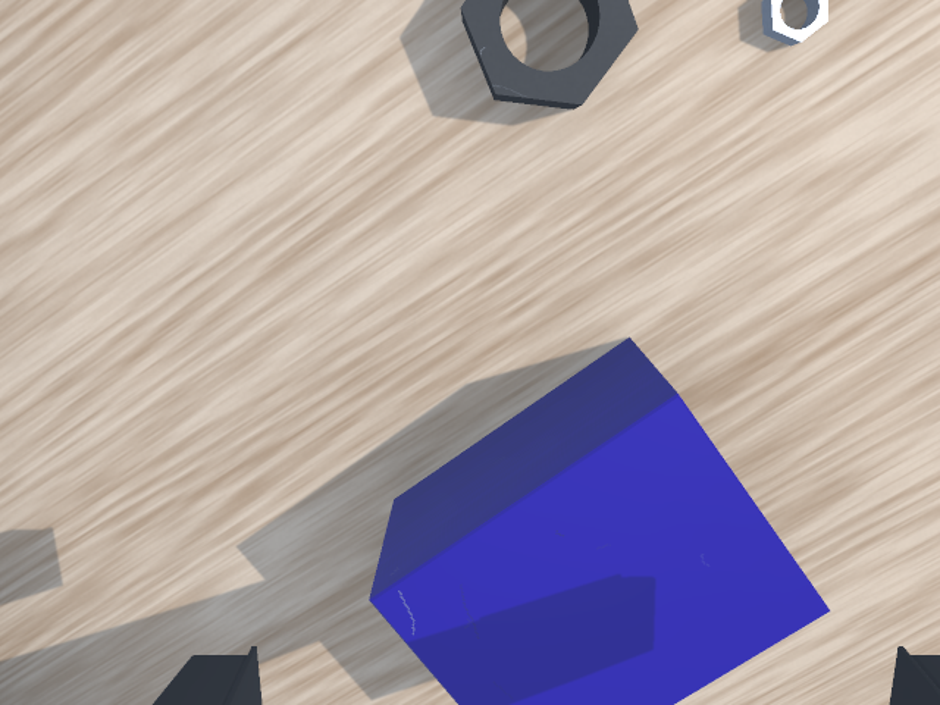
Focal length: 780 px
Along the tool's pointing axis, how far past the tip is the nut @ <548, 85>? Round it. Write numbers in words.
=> Six centimetres
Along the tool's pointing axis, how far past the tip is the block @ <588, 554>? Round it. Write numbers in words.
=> Three centimetres
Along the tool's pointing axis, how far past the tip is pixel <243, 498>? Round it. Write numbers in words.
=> Seven centimetres
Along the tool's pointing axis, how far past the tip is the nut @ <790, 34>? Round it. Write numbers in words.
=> Seven centimetres
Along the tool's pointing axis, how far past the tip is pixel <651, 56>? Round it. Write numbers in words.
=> Seven centimetres
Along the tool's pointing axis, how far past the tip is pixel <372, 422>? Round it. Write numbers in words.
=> Seven centimetres
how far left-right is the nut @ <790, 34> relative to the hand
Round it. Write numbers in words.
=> Four centimetres to the right
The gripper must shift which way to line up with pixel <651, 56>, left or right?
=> Right
